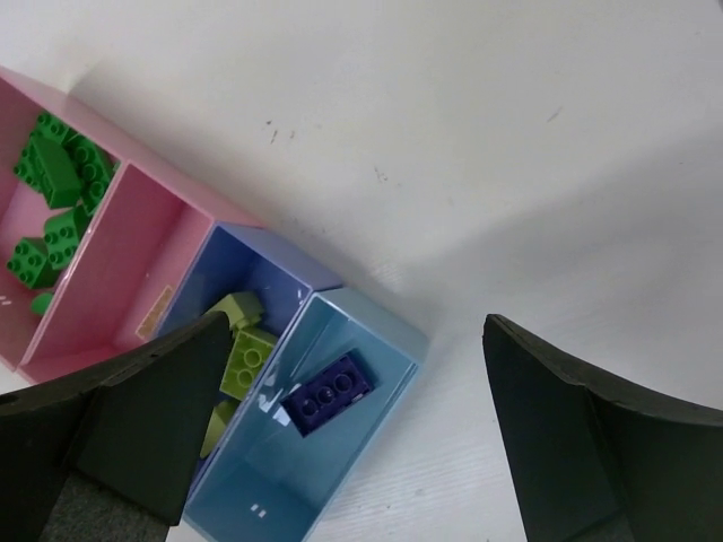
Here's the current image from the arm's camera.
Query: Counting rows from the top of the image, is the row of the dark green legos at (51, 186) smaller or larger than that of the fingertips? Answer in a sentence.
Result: The row number is smaller for the dark green legos at (51, 186).
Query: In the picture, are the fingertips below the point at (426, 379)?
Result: No.
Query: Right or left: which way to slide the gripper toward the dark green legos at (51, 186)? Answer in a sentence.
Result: With respect to the fingers, the dark green legos at (51, 186) is located on the left.
